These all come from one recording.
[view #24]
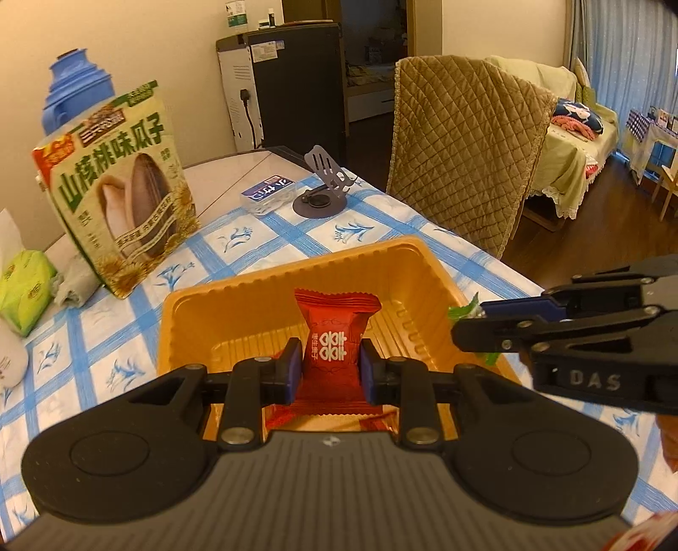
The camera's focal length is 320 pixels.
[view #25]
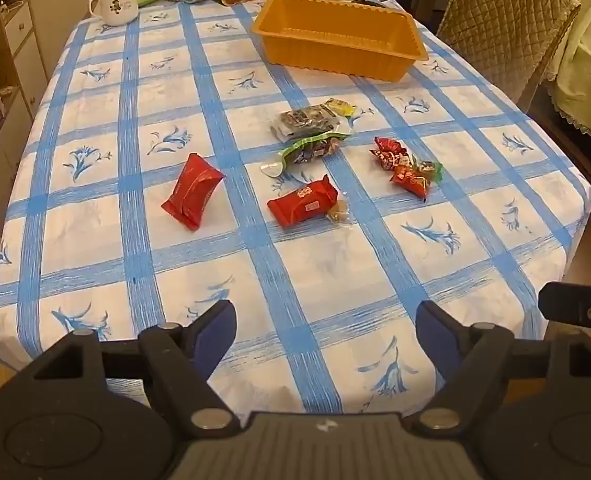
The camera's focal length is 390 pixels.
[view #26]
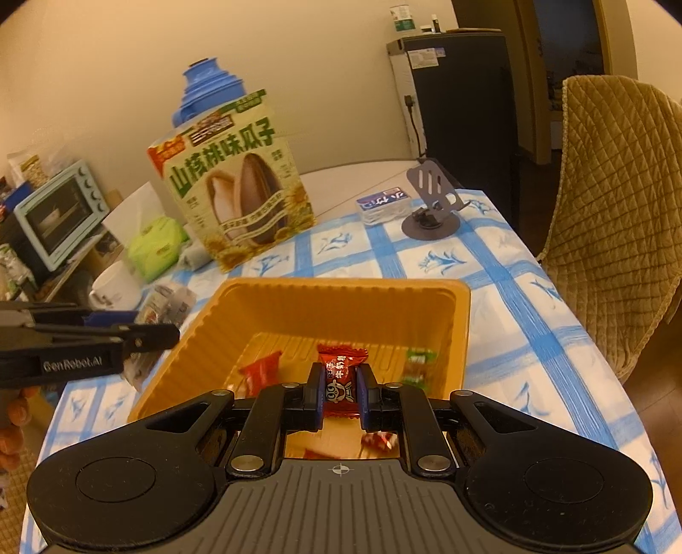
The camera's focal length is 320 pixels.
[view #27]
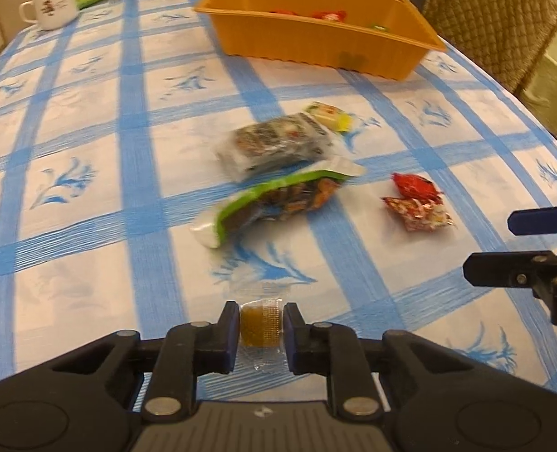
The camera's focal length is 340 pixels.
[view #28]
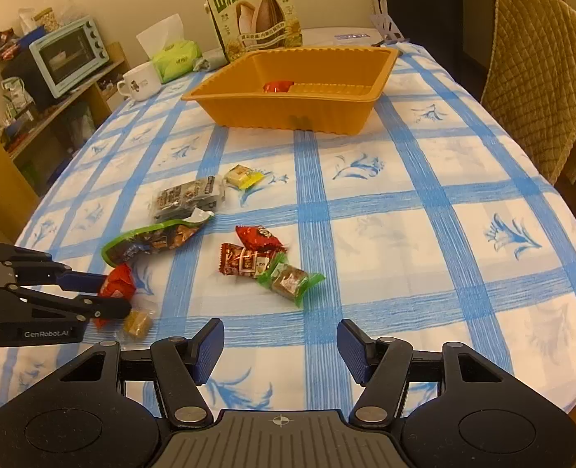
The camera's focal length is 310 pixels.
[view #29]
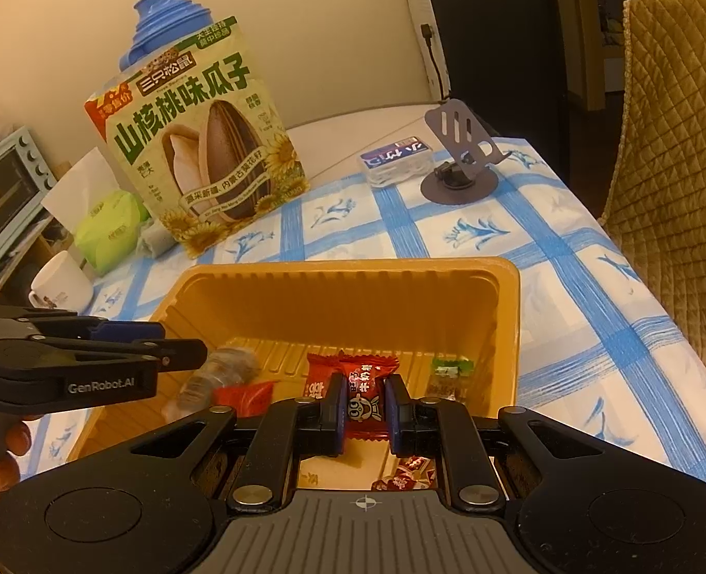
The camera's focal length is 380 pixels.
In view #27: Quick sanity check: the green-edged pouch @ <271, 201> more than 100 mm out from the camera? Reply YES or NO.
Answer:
YES
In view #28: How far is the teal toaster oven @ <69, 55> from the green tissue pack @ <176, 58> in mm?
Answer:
Best guess: 806 mm.
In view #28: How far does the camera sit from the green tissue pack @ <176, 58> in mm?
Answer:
693 mm from the camera.
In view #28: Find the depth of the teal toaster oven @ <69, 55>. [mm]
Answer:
Somewhere near 950 mm.
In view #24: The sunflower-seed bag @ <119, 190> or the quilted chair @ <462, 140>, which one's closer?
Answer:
It's the sunflower-seed bag.
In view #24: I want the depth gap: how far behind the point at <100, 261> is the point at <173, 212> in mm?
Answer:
I'd say 95 mm.
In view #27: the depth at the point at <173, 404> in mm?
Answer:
The point at <173, 404> sits about 59 mm away.
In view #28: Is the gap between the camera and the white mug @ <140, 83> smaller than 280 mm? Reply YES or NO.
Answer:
NO
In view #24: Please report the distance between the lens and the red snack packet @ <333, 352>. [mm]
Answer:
Close to 137 mm.
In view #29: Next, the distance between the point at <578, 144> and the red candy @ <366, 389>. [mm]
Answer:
Looks like 2190 mm.
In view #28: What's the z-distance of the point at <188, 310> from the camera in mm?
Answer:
Depth: 235 mm.
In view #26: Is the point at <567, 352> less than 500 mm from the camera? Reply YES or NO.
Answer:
YES
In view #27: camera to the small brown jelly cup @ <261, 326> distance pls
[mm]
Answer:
About 140 mm from the camera.
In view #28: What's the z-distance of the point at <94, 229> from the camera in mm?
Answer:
340 mm, roughly.
